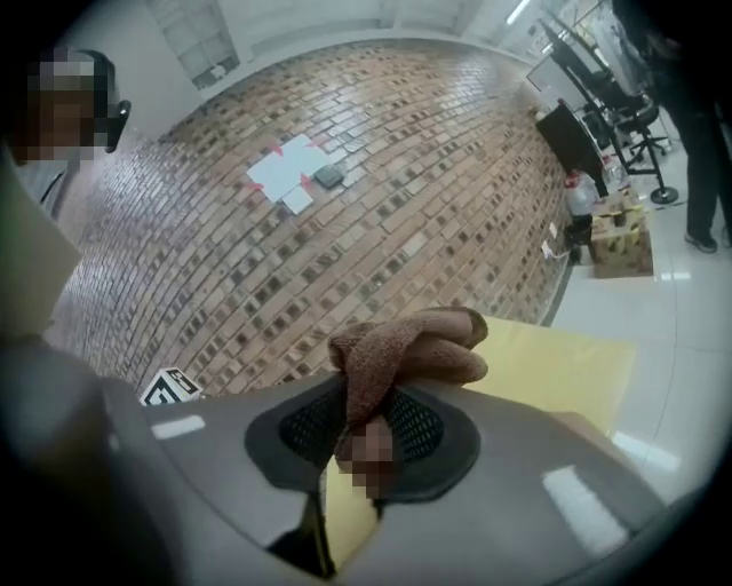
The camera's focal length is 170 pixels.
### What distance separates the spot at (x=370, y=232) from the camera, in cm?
63.6 centimeters.

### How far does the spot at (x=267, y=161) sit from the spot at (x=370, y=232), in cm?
53.5 centimeters.

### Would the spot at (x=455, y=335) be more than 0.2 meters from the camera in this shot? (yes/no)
No.

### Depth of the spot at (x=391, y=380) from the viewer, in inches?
3.3 inches.

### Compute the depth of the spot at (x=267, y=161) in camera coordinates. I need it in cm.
57.0 centimeters.

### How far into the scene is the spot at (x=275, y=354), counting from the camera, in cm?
58.3 centimeters.

